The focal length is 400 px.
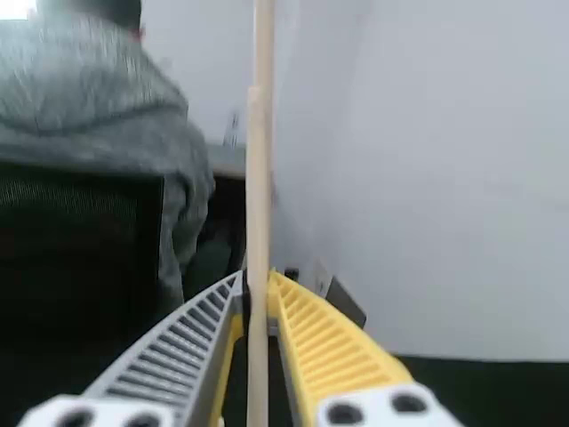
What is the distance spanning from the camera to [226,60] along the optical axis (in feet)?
5.348

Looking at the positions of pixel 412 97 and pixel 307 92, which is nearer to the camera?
pixel 412 97

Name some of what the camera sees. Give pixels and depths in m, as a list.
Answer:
- pale wall (444, 160): 0.959 m

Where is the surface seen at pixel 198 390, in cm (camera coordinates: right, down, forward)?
(-1.5, 3.6, 8.1)

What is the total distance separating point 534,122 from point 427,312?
48.3 cm

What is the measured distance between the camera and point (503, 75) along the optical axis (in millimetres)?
833

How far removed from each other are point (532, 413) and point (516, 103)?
0.568 m

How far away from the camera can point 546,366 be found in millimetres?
558

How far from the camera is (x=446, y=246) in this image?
93.1 cm

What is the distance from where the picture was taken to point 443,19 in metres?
1.017

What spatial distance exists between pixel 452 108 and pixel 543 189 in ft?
1.014

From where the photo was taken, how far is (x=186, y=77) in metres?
1.639

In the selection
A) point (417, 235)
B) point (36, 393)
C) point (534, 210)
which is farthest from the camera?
point (417, 235)

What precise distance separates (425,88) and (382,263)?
48.5 centimetres

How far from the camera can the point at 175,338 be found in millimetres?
95

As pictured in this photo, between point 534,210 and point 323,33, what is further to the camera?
point 323,33

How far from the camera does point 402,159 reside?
43.41 inches

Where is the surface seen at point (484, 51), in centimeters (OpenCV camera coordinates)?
(45.8, -34.4, 88.8)
